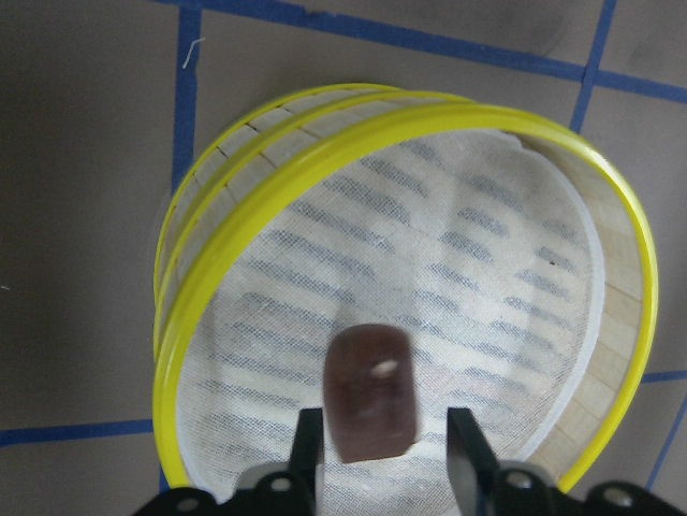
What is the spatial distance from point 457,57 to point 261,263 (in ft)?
0.576

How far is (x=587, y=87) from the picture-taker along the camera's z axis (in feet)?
1.049

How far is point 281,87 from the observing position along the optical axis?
10.12 inches

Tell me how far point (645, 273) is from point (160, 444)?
0.724ft

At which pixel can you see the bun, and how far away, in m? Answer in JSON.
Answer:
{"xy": [369, 392], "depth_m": 0.188}

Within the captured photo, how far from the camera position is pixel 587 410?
259 millimetres

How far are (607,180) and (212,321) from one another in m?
0.174

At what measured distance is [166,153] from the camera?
25.0 centimetres

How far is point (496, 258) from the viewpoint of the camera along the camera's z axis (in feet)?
0.769

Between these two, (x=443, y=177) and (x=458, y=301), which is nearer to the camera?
(x=443, y=177)

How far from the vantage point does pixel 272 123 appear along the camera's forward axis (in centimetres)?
23.5

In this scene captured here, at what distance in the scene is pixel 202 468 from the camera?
0.658 feet

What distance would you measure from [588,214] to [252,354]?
0.548 ft

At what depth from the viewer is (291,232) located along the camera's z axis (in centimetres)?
19.3

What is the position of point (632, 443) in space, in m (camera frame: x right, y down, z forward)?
(0.279, 0.183, 0.485)

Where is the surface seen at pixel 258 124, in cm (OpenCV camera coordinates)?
(-4.4, -6.6, 24.5)

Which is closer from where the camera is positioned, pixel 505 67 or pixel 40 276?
pixel 40 276

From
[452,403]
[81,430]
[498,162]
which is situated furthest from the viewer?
[81,430]
